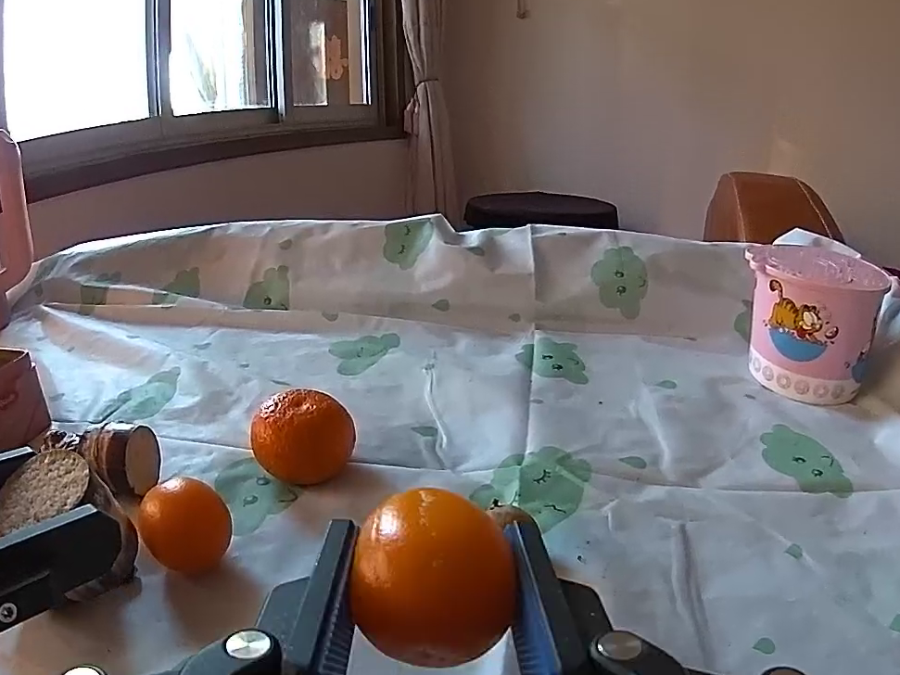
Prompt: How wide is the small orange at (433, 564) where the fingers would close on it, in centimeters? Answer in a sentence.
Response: The small orange at (433, 564) is approximately 3 centimeters in width.

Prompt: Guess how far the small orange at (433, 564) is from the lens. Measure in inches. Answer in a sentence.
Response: The camera is separated from the small orange at (433, 564) by 4 inches.

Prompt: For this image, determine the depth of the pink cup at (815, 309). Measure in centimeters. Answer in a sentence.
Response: In camera coordinates, the pink cup at (815, 309) has a depth of 28 centimeters.

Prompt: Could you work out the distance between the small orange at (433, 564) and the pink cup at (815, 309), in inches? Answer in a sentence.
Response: In the real scene, the small orange at (433, 564) and the pink cup at (815, 309) are separated by 12 inches, point to point.

